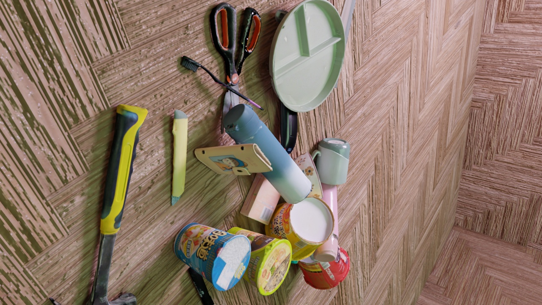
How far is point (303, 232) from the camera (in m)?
0.808
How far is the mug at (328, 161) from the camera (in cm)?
100.5
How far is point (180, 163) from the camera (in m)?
0.625
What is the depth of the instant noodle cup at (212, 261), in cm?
67.8
